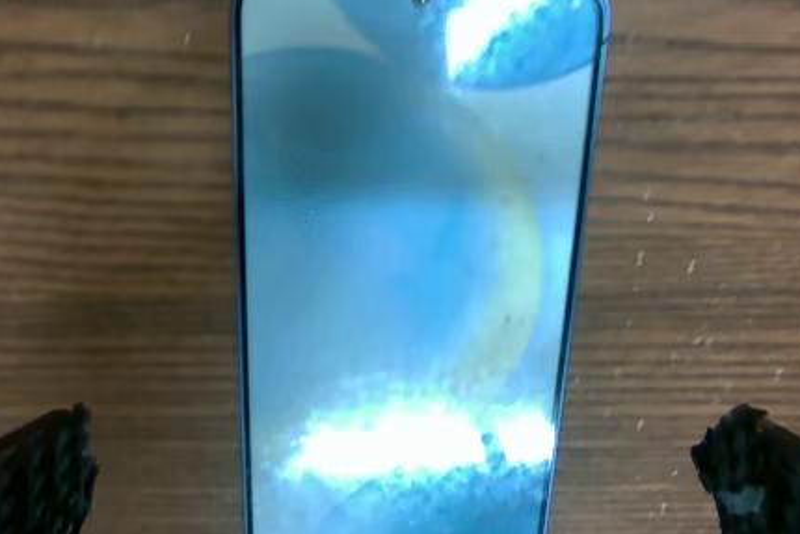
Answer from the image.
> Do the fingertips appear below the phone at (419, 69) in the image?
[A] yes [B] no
[A]
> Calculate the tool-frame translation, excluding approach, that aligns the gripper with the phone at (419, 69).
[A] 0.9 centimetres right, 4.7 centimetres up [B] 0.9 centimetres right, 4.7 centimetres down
[A]
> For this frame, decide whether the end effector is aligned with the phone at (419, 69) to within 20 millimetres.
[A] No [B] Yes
[A]
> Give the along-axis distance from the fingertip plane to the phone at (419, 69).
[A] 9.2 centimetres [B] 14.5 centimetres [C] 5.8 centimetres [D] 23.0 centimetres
[C]
